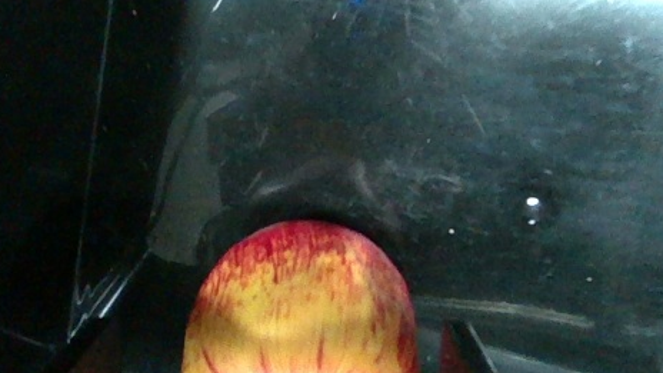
How long is a straight line from the fingertips to the apple near (299, 352)? In inches, please. Answer in JSON.
=> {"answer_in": 1.3}
